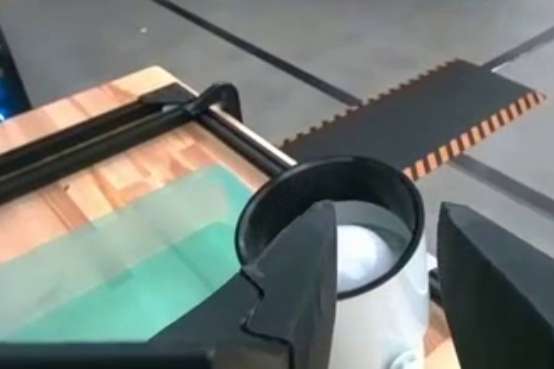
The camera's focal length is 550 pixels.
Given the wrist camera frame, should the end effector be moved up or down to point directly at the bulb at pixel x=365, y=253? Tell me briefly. Go down to aim at the bulb at pixel x=365, y=253.
